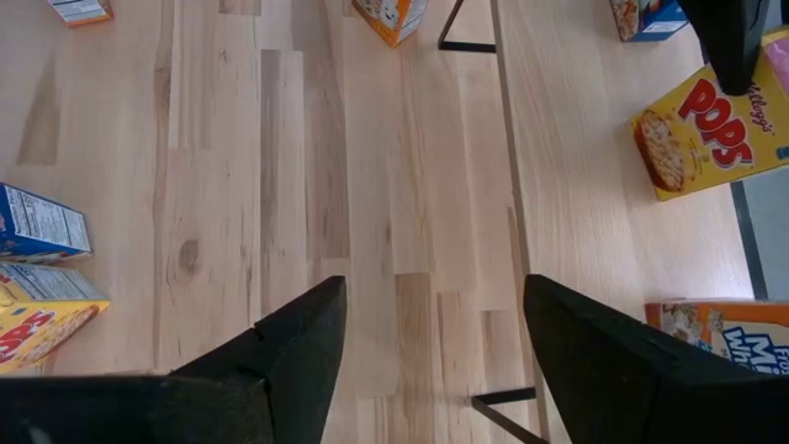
- forward end effector travel left to the blue cereal box at x=42, y=227: 181 mm
- end-effector offset to the yellow cereal box at x=710, y=135: right: 188 mm, up: 19 mm, forward: 163 mm
- the blue cereal box at x=42, y=227 offset left or right of the fingertips: left: 282 mm
